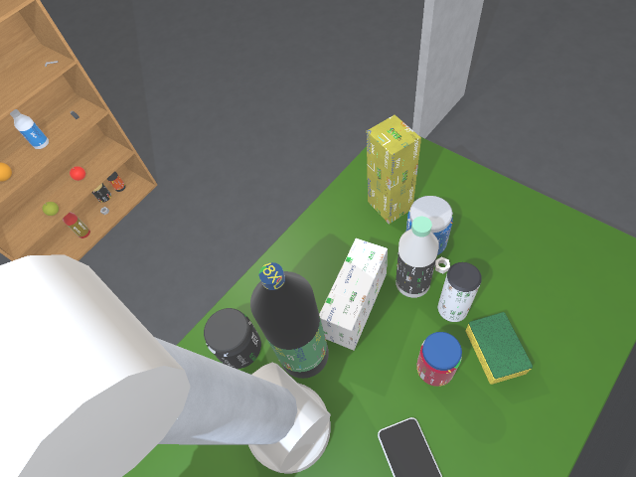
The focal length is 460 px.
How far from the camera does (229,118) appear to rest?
2496mm

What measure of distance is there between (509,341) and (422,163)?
43.7 centimetres

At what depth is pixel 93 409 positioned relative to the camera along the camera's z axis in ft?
0.747

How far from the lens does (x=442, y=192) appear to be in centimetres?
97.7

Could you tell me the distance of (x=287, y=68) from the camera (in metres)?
2.670

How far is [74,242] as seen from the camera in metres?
2.145

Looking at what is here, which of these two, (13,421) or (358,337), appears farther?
(358,337)

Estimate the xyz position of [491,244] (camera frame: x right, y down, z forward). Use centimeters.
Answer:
(33.9, 1.3, 89.8)

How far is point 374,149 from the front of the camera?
81.9 cm

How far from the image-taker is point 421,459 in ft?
2.318

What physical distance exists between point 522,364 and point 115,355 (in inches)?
26.45

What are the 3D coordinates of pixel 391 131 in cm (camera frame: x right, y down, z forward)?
(12.7, -18.5, 79.8)

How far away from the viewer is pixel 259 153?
2337 millimetres

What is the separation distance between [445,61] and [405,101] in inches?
17.99

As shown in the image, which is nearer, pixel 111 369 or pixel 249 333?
pixel 111 369

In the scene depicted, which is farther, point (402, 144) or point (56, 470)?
point (402, 144)

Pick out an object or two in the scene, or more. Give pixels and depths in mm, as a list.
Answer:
- jar [233,338]: 750 mm
- bottle [290,320]: 597 mm
- sponge [498,348]: 753 mm
- can [459,291]: 718 mm

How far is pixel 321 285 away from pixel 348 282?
0.122 metres
